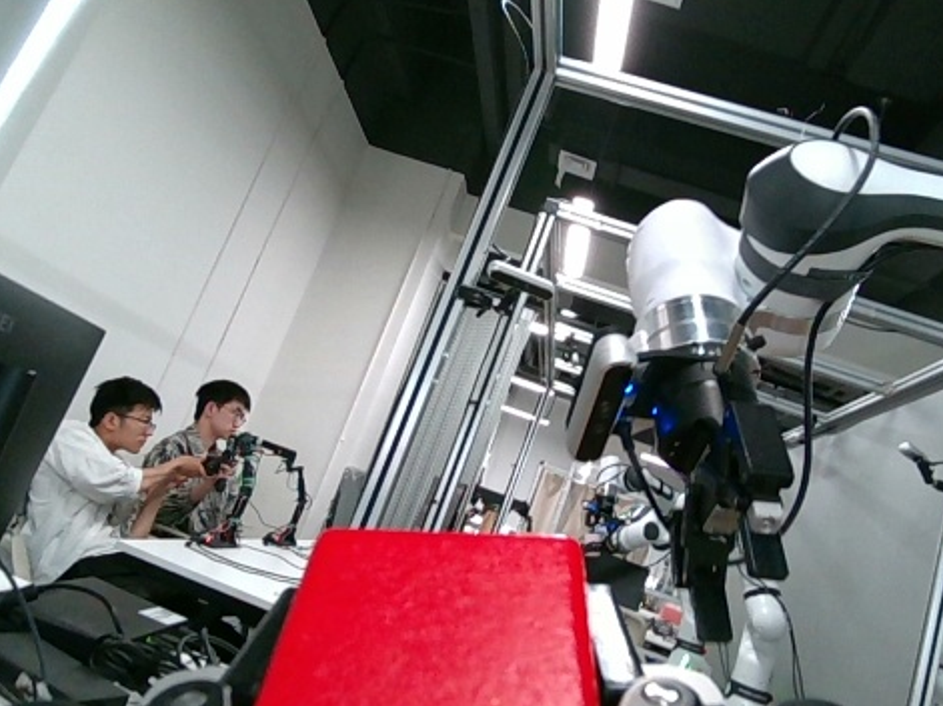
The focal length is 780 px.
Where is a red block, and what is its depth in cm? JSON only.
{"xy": [433, 673], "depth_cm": 11.9}
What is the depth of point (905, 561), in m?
2.089
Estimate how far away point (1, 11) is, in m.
2.485
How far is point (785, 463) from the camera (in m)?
0.476
